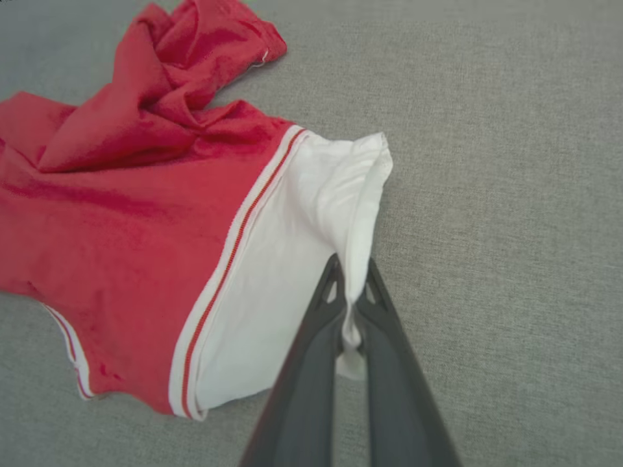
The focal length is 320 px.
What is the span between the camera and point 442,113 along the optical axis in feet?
0.687

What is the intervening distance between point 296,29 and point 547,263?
0.261 m

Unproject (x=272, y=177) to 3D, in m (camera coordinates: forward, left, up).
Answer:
(0.188, 0.022, 0.033)

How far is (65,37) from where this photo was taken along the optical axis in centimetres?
33.4

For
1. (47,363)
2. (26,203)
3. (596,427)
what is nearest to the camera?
(596,427)

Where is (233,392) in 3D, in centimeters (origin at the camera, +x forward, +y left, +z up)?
(15.6, 3.7, -7.6)

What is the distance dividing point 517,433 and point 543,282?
0.252 ft

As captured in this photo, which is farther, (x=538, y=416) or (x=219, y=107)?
(x=219, y=107)

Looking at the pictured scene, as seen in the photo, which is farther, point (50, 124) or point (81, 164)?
point (50, 124)

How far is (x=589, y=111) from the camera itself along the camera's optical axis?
191 mm

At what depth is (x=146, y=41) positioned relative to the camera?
21.4 cm

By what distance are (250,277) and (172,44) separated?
0.180 meters

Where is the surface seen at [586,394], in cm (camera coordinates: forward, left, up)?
(14.1, -13.4, -7.9)

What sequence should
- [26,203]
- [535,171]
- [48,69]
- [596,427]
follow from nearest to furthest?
1. [596,427]
2. [535,171]
3. [26,203]
4. [48,69]

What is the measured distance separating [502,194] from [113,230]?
0.240 meters

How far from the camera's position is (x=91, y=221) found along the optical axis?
0.705 ft

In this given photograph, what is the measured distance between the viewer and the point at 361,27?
0.260 meters

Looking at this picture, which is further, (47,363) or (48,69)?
(48,69)

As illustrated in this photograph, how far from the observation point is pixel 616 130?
0.601 ft

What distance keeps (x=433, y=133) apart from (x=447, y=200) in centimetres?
5.0

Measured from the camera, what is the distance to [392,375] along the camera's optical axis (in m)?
0.063

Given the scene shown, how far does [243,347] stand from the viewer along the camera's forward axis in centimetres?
15.2
